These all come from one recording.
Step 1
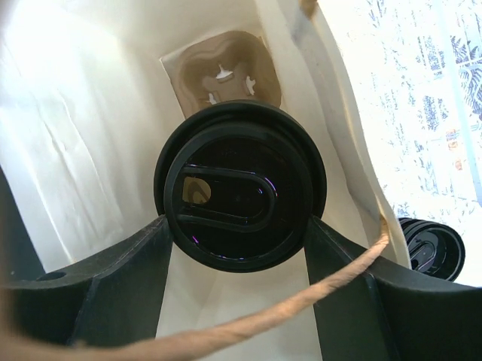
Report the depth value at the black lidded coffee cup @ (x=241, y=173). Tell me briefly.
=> Around 134 millimeters.
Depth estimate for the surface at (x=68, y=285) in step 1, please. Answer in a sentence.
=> It's roughly 60 millimeters from the lens.
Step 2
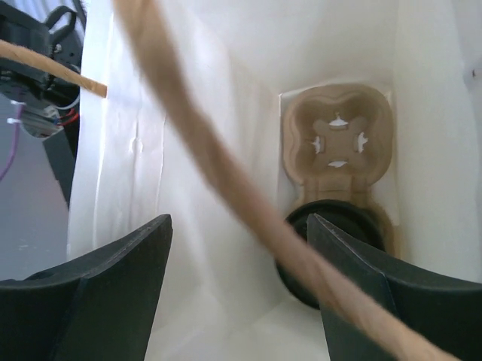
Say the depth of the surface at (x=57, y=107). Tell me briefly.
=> About 411 millimeters.
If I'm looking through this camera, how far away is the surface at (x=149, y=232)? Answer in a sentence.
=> The depth is 117 millimeters.
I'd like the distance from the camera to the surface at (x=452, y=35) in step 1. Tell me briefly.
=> Estimated at 476 millimeters.
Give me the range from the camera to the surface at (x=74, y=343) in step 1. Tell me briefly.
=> About 64 millimeters.
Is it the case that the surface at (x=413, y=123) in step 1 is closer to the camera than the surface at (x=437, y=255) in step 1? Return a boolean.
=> False
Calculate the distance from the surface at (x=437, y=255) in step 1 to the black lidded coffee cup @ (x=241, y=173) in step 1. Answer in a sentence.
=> It's about 382 millimeters.
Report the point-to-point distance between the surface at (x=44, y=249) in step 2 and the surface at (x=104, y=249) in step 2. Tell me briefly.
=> Looks like 410 millimeters.
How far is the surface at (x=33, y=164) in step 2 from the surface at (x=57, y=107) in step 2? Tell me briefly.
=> Looks like 98 millimeters.
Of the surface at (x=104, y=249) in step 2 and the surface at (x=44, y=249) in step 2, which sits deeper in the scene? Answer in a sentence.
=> That's the surface at (x=44, y=249) in step 2.
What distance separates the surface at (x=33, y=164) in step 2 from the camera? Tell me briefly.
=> 439 millimeters.
